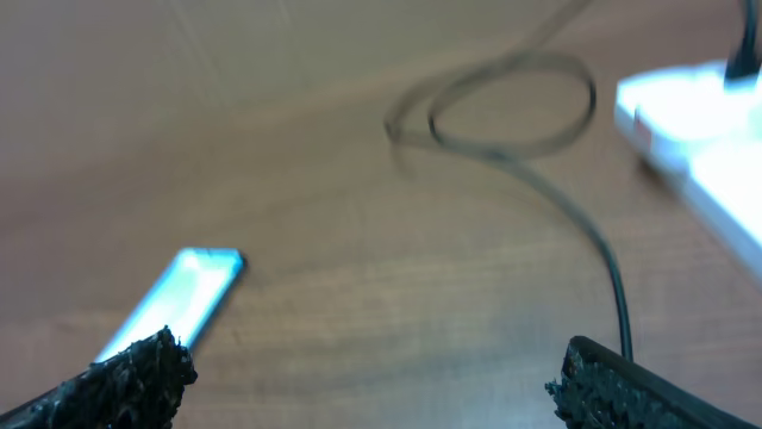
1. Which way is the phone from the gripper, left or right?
Left
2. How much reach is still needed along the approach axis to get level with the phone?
Around 17.6 centimetres
